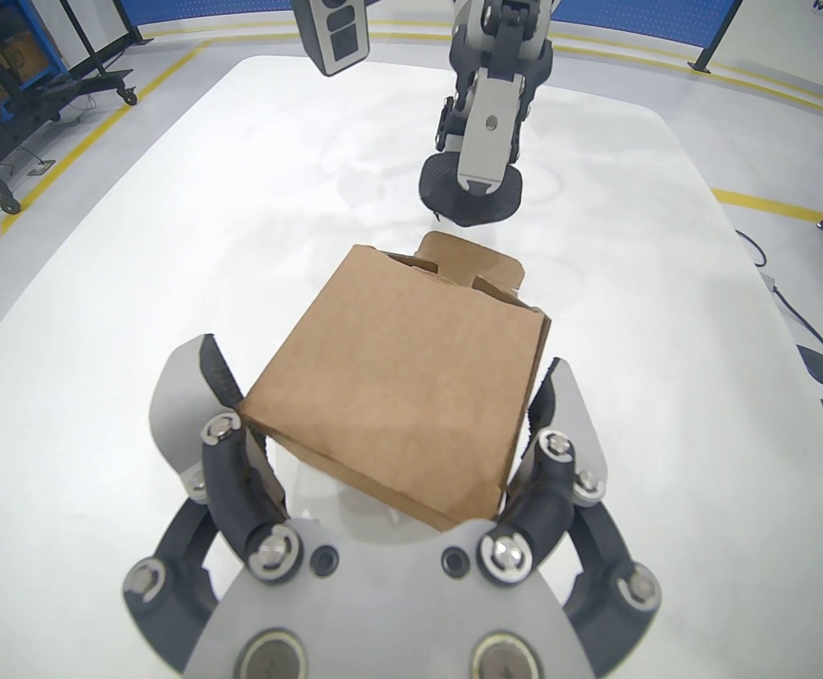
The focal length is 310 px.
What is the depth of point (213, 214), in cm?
25.1
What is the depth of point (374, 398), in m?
0.093
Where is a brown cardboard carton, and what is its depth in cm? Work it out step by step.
Location: (401, 382)
Endpoints: (308, 309), (522, 418)
Size in the image = √((522 − 308)² + (418 − 309)²) = 240 px
Physical size ≈ 8.0 cm
Depth = focal length × physical size / size in the image = 310 × 8.0 / 240 = 10.3 cm
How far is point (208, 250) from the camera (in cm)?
23.1
